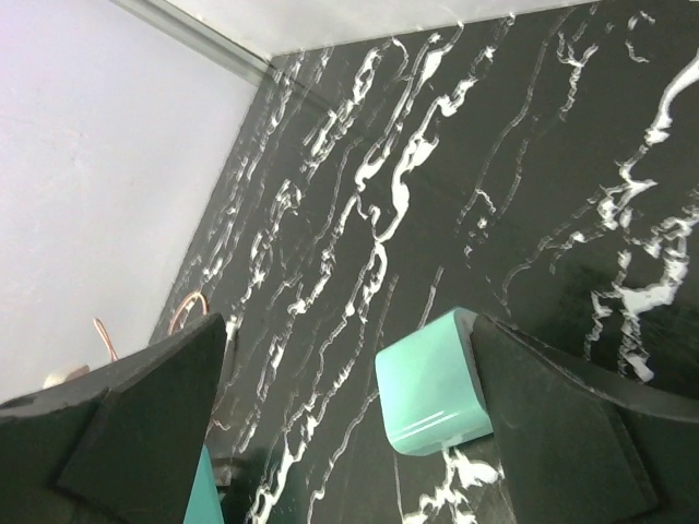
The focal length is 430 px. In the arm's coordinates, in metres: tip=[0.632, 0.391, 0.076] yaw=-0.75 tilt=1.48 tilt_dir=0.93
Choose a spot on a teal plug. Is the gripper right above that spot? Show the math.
Teal plug: at (431, 382)
Going straight down, the gripper lands at: (405, 342)
Error right in the image ≈ 0.010 m
Error up in the image ≈ -0.018 m
Image right, in the arm's axes = (cos(yaw), sin(yaw)) = (cos(-0.75), sin(-0.75)) = (0.732, -0.682)
Image up, in the arm's axes = (-sin(yaw), cos(yaw)) = (0.682, 0.732)
Move = error right × image right + error up × image up = 0.010 × (0.732, -0.682) + (-0.018) × (0.682, 0.732) = (-0.005, -0.020) m
Target = tip + move = (0.632, 0.391) + (-0.005, -0.020) = (0.627, 0.371) m
Length of the move = √((-0.005)² + (-0.020)²) = 0.021 m
Lined up (within 0.02 m)? 0.021 ≥ 0.02, so no
